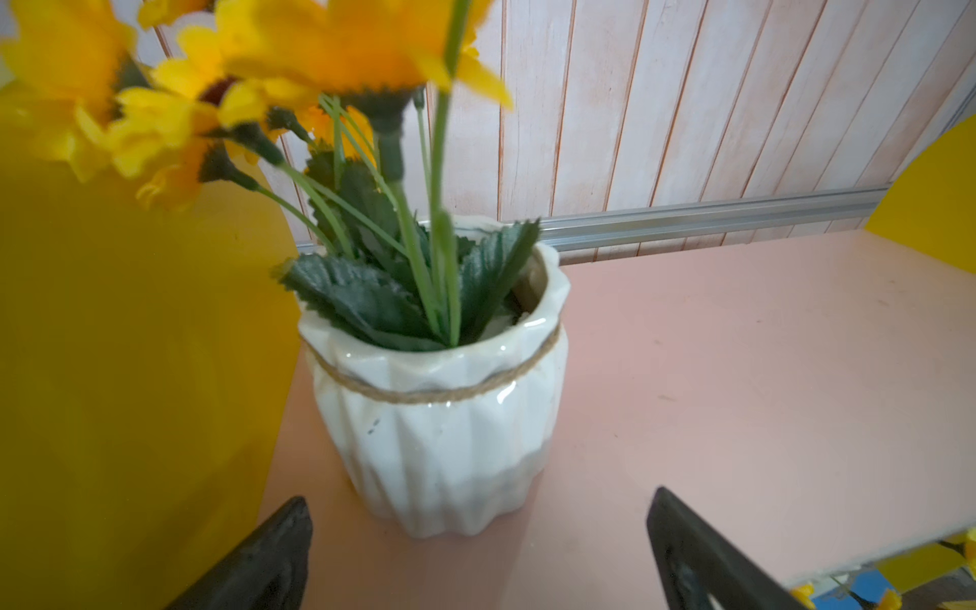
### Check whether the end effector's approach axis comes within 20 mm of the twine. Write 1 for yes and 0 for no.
0

